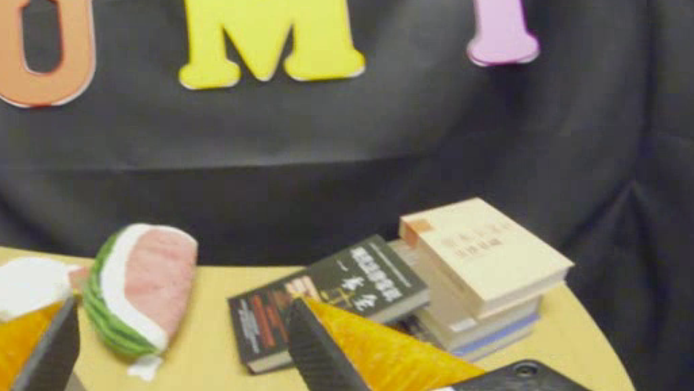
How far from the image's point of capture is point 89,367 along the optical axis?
50.5cm

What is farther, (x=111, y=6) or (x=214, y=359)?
(x=111, y=6)

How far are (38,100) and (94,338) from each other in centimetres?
57.3

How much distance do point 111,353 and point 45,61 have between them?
2.192ft

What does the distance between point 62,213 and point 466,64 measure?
0.93 metres

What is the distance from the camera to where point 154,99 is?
75.2cm

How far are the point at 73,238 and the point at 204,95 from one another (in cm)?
48.5

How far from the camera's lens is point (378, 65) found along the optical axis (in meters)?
0.79

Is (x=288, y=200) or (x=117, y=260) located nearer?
(x=117, y=260)

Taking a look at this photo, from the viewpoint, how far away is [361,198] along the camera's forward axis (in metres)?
0.89

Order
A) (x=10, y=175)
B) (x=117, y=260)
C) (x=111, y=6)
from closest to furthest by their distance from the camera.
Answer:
(x=117, y=260), (x=111, y=6), (x=10, y=175)

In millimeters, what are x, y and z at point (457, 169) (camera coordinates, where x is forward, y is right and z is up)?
(905, 238, 51)

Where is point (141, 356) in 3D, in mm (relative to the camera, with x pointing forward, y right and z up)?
(494, -241, -257)

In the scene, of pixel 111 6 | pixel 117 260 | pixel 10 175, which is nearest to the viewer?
pixel 117 260

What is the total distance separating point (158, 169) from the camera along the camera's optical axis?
0.81 m

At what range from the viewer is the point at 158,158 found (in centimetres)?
79.7

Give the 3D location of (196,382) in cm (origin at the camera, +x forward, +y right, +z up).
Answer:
(51.8, -17.2, -30.0)

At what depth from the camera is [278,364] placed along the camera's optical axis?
53.4cm

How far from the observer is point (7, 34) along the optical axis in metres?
0.64

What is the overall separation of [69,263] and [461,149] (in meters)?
0.84

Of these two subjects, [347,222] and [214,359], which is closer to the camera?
[214,359]

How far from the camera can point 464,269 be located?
58.3 cm

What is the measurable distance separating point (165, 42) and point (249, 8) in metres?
0.18
